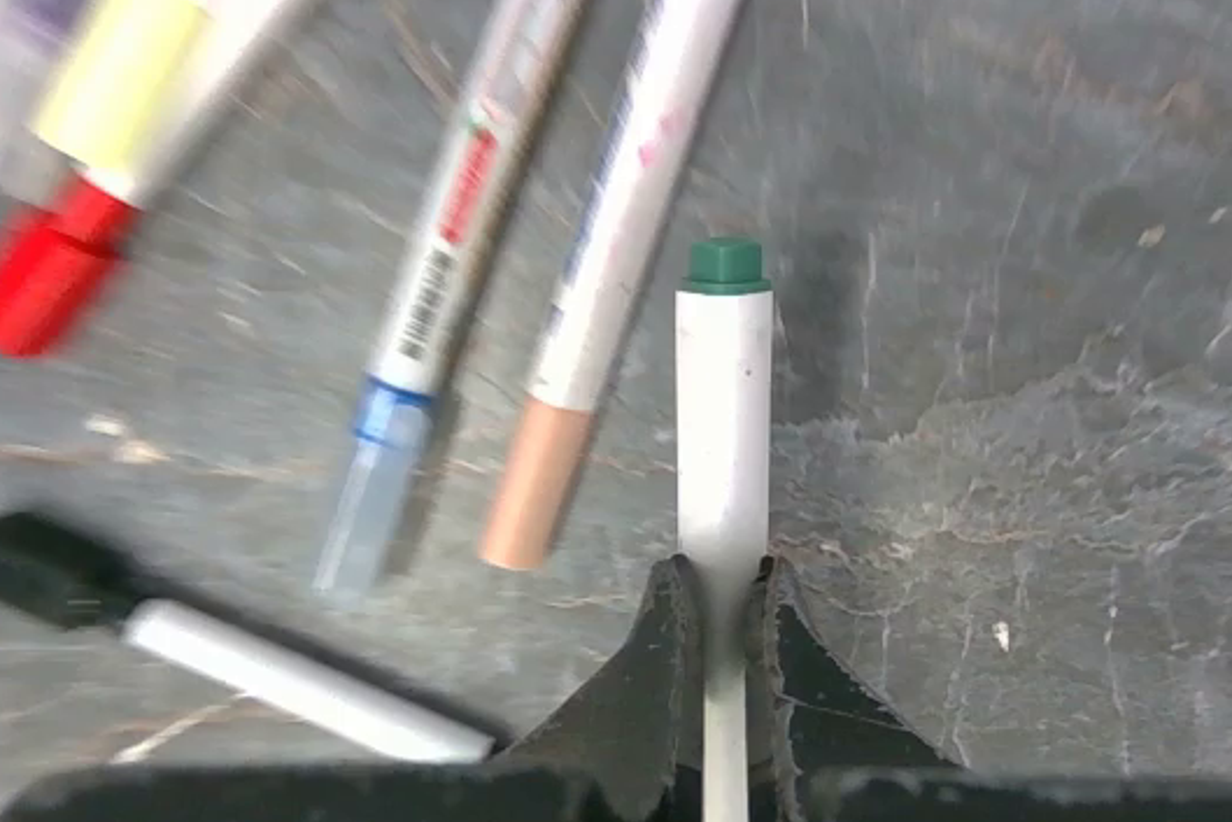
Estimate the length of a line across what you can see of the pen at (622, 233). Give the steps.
Actual size ≈ 1.3 cm
Edge pixels: (583, 221), (654, 244)
Apparent size = √((654 − 583)² + (244 − 221)²) = 75 px
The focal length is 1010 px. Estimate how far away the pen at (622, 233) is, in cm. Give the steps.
Depth = focal length × actual size ÷ apparent size = 1010 × 1.3 ÷ 75 = 17.5 cm
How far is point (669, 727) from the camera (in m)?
0.09
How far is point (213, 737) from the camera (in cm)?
19.2
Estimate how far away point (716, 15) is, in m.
0.16
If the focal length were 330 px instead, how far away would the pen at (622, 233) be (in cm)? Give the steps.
Depth = focal length × actual size ÷ apparent size = 330 × 1.3 ÷ 75 = 5.7 cm
